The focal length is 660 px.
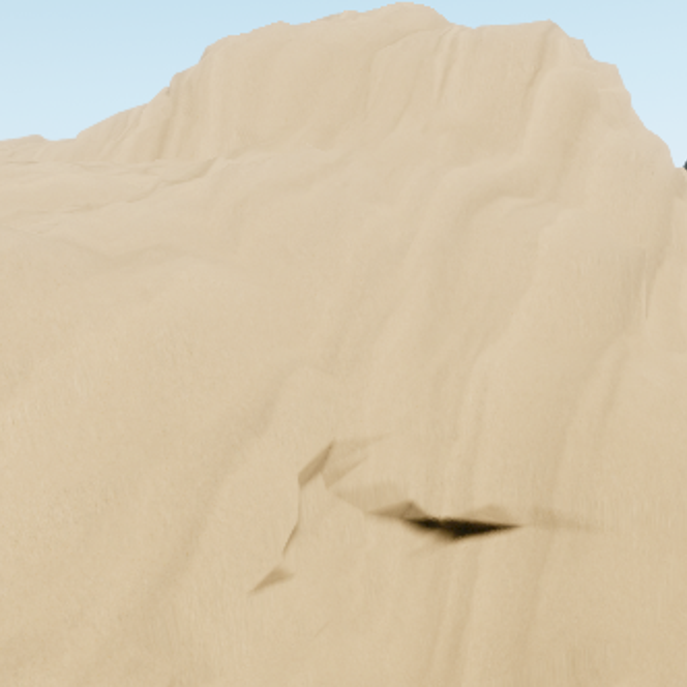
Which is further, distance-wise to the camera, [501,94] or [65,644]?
[501,94]

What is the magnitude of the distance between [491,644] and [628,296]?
4.72 metres

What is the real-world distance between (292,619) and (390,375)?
3.02 meters

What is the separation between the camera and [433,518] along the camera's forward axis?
7802 millimetres

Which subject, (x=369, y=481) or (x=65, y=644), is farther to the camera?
(x=369, y=481)

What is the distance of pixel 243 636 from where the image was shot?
714 cm

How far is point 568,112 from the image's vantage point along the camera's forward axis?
9995 mm

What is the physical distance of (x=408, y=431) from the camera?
314 inches

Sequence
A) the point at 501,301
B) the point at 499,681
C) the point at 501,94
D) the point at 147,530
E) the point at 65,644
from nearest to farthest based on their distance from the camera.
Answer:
1. the point at 65,644
2. the point at 147,530
3. the point at 499,681
4. the point at 501,301
5. the point at 501,94

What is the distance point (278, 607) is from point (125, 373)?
10.0ft

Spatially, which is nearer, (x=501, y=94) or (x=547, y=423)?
(x=547, y=423)

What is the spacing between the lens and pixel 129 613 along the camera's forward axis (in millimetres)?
6344

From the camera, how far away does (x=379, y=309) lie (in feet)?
27.7

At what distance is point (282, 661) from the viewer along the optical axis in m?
7.35

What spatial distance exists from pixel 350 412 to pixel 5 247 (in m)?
3.96

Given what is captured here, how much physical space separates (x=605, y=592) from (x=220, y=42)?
36.5 feet

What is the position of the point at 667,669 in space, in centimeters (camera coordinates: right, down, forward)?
(357, 359, 673)

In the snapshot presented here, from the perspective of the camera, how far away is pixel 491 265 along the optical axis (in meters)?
8.64

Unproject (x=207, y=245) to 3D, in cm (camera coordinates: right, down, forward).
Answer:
(-166, -124, 884)

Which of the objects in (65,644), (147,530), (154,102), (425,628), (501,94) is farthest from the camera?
(154,102)

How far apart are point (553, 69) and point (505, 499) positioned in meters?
7.03

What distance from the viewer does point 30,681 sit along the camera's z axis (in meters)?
5.85

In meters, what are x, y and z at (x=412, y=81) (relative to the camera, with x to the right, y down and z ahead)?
(1.18, -4.21, 10.81)
